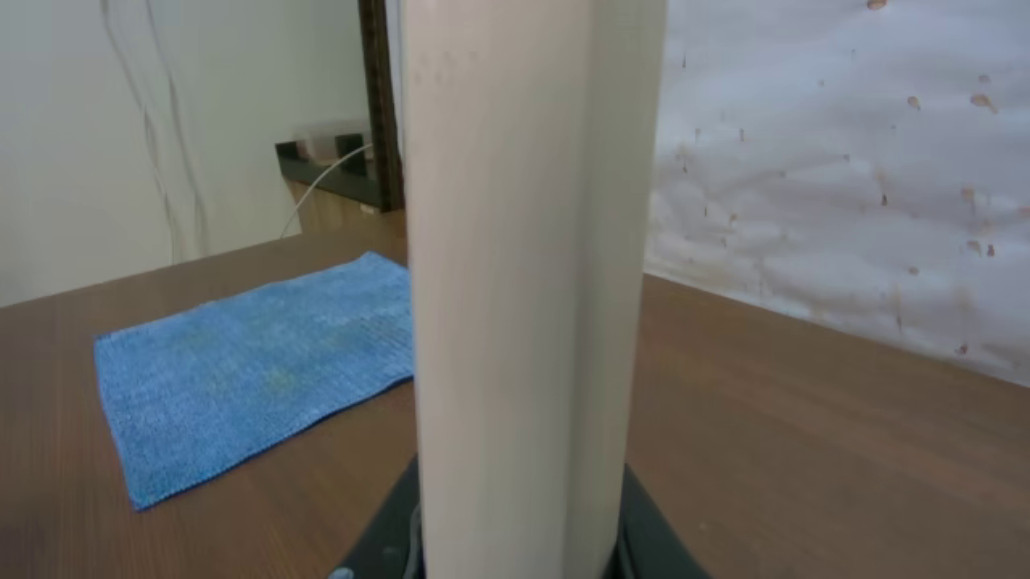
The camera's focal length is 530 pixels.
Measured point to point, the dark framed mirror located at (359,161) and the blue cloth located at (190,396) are 0.865 metres apart.
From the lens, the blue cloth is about 0.414 metres away.
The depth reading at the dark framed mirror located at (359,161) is 1.186 metres.
